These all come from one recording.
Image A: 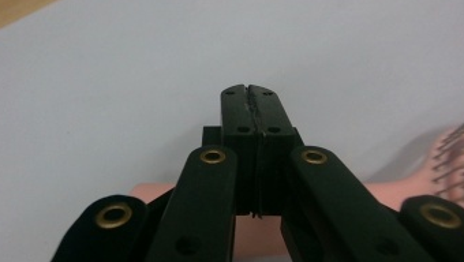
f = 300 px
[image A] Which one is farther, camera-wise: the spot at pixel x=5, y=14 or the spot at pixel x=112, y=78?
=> I think the spot at pixel x=5, y=14.
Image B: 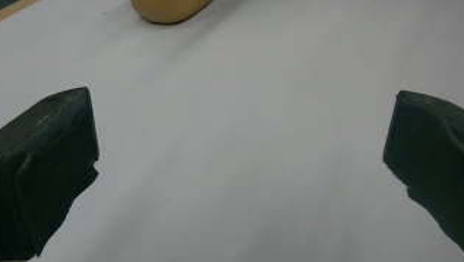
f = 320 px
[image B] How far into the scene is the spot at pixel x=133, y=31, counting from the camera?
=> Roughly 28.9 centimetres from the viewpoint.
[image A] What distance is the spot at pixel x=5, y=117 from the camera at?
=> Roughly 16.5 centimetres from the viewpoint.
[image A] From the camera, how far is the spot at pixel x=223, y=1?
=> 18.1 centimetres or so.
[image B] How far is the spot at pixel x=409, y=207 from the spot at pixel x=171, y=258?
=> Roughly 10.7 centimetres.
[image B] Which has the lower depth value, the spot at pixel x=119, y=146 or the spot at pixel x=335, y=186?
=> The spot at pixel x=335, y=186 is closer to the camera.
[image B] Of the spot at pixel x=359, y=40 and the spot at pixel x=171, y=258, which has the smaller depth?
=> The spot at pixel x=171, y=258 is the nearer one.
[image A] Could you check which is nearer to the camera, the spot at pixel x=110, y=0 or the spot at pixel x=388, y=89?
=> The spot at pixel x=388, y=89 sits closer.
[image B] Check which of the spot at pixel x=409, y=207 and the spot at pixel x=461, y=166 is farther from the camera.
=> It's the spot at pixel x=409, y=207.
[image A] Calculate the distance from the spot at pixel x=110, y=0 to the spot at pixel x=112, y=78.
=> Roughly 6.6 centimetres.
